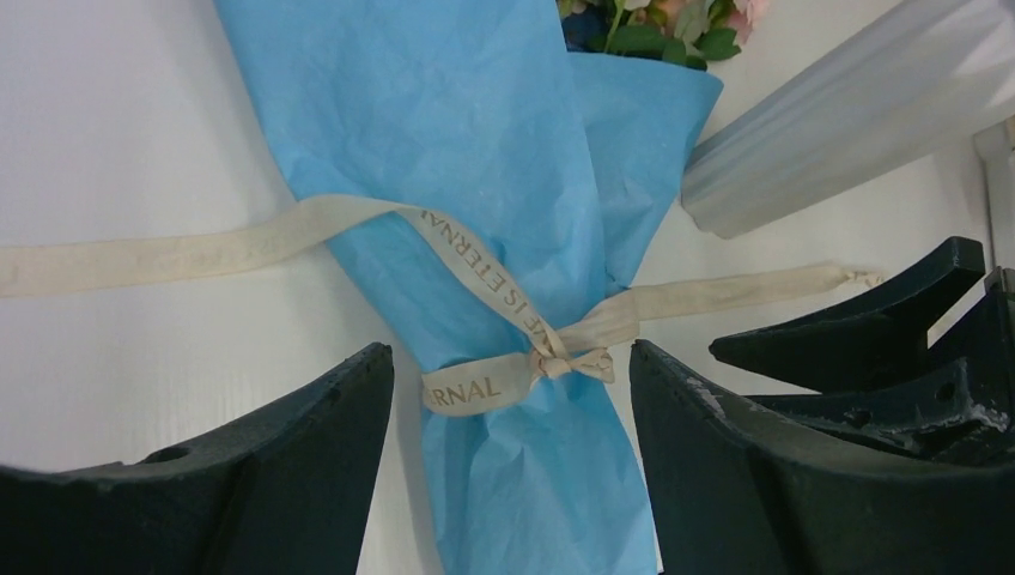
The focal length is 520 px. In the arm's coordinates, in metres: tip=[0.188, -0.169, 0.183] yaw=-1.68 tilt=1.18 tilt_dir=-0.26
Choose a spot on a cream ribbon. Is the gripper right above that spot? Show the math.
Cream ribbon: pixel (470, 388)
Spot straight below the gripper: (428, 387)
Gap right in the picture ≈ 0.018 m
Gap up in the picture ≈ -0.001 m
Picture right, in the arm's axes = (cos(yaw), sin(yaw)) = (cos(-1.68), sin(-1.68)) = (-0.109, -0.994)
Picture up, in the arm's axes = (-sin(yaw), cos(yaw)) = (0.994, -0.109)
Move = gap right · picture right + gap up · picture up = 0.018 · (-0.109, -0.994) + (-0.001) · (0.994, -0.109) = (-0.003, -0.018) m
Goal = tip + move = (0.188, -0.169) + (-0.003, -0.018) = (0.185, -0.187) m
Distance to move = √((-0.003)² + (-0.018)²) = 0.018 m
Lined up (within 0.02 m)? 0.018 < 0.02, so yes
